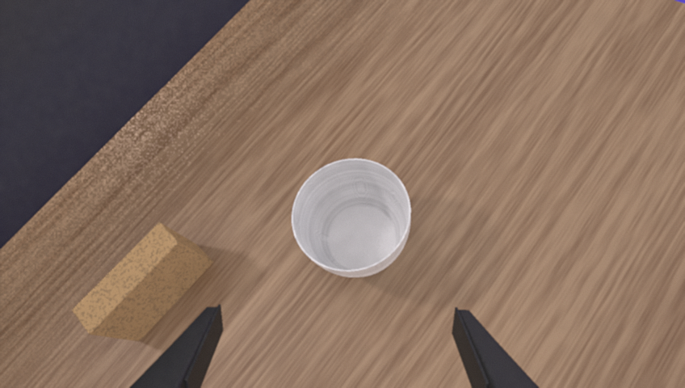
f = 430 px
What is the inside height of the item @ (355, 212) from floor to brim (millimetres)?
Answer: 68 mm
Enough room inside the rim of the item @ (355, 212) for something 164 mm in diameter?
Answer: no
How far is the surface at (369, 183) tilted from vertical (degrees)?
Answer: 14°
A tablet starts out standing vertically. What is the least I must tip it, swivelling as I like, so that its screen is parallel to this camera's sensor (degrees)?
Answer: 64°
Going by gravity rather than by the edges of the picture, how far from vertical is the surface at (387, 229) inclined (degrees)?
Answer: 90°
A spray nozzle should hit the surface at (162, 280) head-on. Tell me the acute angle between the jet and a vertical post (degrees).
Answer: 90°
